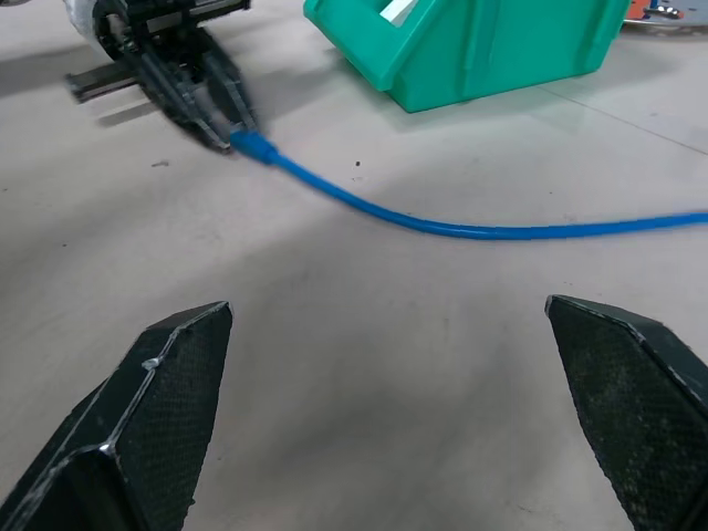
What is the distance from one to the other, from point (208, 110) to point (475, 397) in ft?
0.625

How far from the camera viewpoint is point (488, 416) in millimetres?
118

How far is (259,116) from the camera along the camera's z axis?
23.6 cm

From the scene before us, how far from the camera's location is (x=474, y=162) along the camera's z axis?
204 mm

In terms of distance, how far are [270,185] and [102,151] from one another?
0.308ft

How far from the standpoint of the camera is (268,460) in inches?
4.30

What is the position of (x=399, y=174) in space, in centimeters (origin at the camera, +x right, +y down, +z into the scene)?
(2.4, -4.2, 19.8)

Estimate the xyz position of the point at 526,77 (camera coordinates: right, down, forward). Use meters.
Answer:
(0.103, -0.109, 0.251)

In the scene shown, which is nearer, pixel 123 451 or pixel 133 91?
pixel 123 451

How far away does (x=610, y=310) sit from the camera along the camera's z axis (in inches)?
3.27

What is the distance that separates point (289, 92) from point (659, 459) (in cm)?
24.5

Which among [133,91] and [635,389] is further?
[133,91]

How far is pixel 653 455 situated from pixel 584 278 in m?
0.098

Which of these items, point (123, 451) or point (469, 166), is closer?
point (123, 451)

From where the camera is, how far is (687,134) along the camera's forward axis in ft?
0.718

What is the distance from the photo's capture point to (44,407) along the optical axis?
0.126m

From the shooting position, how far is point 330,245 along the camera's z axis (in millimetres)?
168

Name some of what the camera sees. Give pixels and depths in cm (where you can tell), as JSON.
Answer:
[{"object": "bin", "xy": [487, 50], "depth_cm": 22.4}, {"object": "cable", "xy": [465, 229]}]
